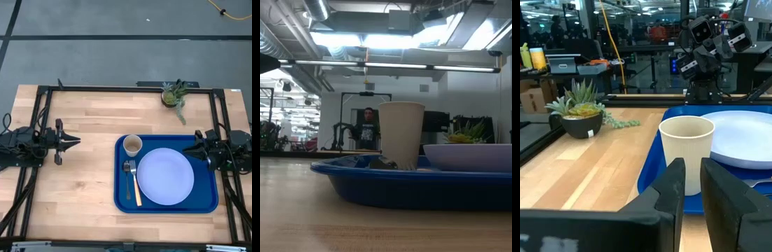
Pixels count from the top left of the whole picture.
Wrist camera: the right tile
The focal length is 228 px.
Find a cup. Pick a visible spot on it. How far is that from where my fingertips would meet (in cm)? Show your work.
Where the fingertips would meet: at (691, 168), depth ≈ 11.0 cm
Cup: at (686, 150), depth ≈ 31.4 cm
Ahead = object depth - fingertip depth = 31.4 - 11.0 = 20.4 cm
Right of the fingertips ≈ 1.2 cm
Down from the fingertips ≈ 1.2 cm
Straight-line distance = √(ahead² + right² + down²) = √(20.4² + 1.2² + 1.2²) = 20.5 cm
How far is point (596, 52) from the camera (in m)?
2.760
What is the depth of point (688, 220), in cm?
31.2
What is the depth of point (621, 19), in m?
3.565
